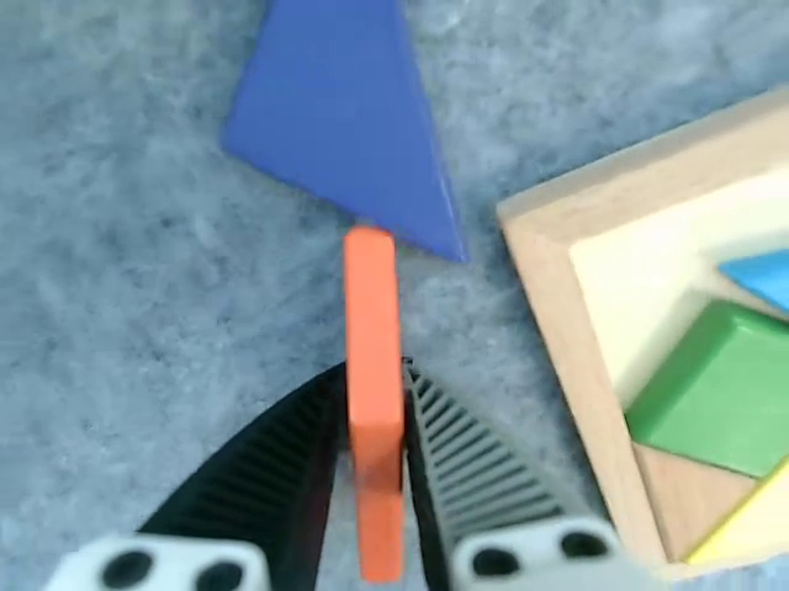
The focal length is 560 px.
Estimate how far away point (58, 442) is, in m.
0.13
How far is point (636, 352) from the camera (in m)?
0.12
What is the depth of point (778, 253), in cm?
10.6
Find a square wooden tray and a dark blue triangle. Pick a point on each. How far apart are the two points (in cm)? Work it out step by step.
Square wooden tray: pixel (618, 243), depth ~ 10.6 cm
Dark blue triangle: pixel (329, 117), depth ~ 8.7 cm
Difference across the image ~ 5.6 cm
Depth difference = 10.6 - 8.7 = 1.9 cm
Distance = sqrt(difference across the image**2 + depth difference**2) = sqrt(5.6**2 + 1.9**2) = 5.9 cm
